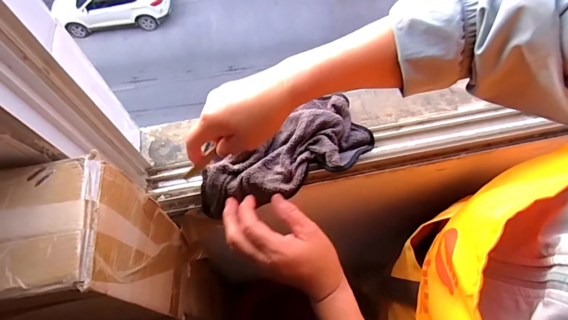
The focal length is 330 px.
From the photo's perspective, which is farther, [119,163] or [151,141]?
[151,141]

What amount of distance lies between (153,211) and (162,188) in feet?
0.393

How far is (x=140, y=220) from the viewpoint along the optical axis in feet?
1.029

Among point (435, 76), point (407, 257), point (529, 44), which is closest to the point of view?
point (529, 44)

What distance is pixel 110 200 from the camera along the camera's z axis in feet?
0.869

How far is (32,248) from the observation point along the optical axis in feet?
0.725

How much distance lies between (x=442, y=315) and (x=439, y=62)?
0.222 m

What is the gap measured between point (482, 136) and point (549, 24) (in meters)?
0.242

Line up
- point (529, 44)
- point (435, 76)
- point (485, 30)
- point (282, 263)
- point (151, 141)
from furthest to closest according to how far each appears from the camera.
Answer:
point (151, 141) → point (282, 263) → point (435, 76) → point (485, 30) → point (529, 44)

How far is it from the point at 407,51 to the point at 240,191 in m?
0.251

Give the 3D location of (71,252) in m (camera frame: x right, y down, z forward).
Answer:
(-0.144, 0.063, 0.222)

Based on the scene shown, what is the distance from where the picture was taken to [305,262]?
13.80 inches

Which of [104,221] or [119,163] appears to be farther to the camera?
[119,163]

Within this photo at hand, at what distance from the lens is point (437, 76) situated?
1.030 ft

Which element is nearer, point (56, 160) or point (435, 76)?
point (56, 160)

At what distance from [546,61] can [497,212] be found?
0.126 metres

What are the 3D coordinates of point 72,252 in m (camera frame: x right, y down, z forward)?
(-0.144, 0.063, 0.222)

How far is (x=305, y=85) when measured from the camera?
315mm

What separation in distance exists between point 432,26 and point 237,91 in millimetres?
203

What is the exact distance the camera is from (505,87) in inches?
12.21

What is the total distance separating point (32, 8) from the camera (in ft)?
0.921

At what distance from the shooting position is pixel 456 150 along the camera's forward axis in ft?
1.486

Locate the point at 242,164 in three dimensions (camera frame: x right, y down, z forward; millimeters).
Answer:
(-56, 6, 440)
